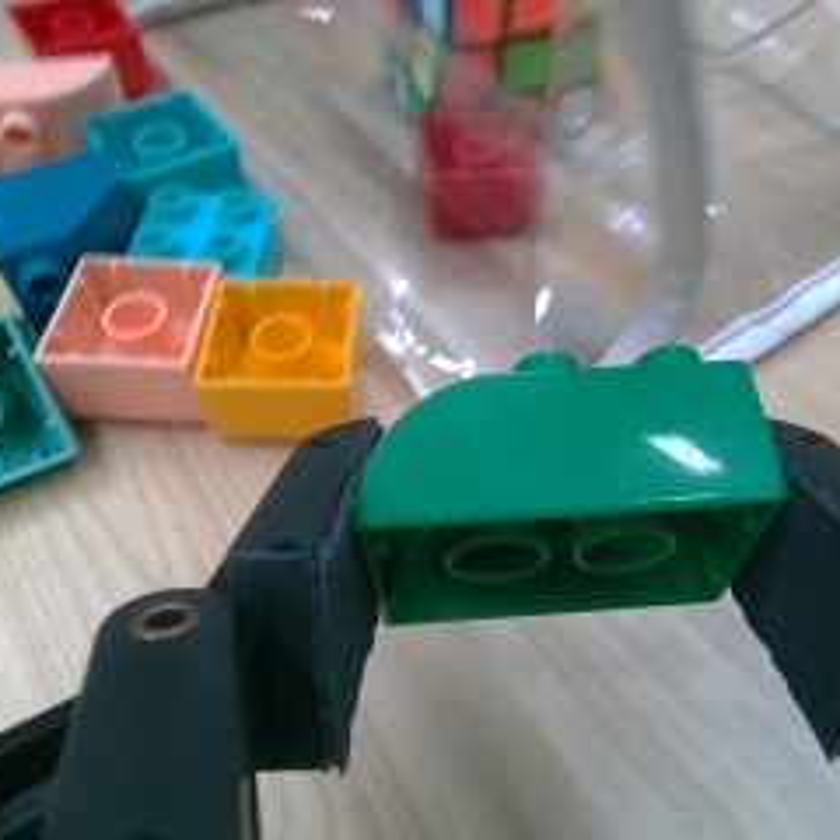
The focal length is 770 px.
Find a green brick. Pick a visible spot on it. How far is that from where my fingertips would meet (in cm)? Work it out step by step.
Where the fingertips would meet: pixel (553, 464), depth ≈ 11.2 cm
Green brick: pixel (565, 477), depth ≈ 7.4 cm
Ahead = object depth − fingertip depth = 7.4 − 11.2 = -3.8 cm
Right of the fingertips ≈ -0.2 cm
Down from the fingertips ≈ -0.1 cm
Straight-line distance = √(ahead² + right² + down²) = √((-3.8)² + (-0.2)² + (-0.1)²) = 3.8 cm
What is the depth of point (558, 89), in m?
0.23
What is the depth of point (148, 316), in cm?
17.2
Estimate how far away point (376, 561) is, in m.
0.08
